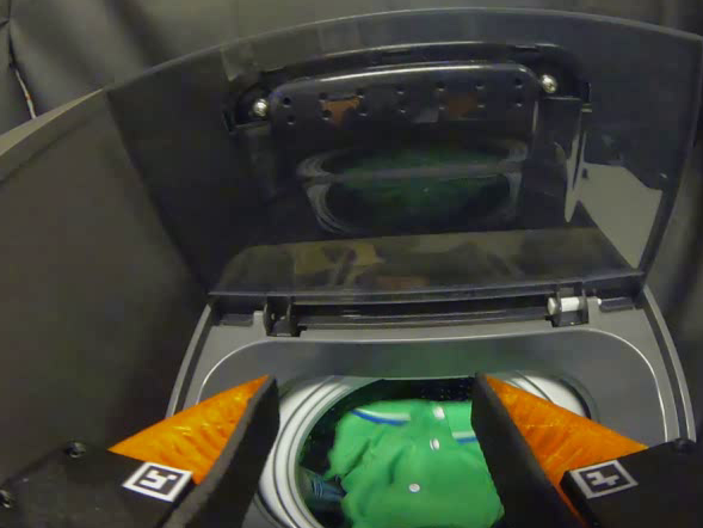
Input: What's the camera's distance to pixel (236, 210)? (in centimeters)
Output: It's 26.8 centimetres away.
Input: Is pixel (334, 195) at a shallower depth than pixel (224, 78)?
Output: no
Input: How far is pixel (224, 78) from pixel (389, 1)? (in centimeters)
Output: Approximately 57.1 centimetres.
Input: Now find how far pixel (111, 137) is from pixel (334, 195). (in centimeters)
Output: That's roughly 17.9 centimetres.
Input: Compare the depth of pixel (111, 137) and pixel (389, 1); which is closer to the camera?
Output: Pixel (111, 137) sits closer.
